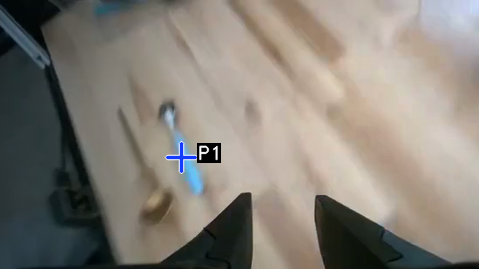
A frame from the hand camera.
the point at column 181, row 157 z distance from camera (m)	0.387
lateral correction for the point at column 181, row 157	left
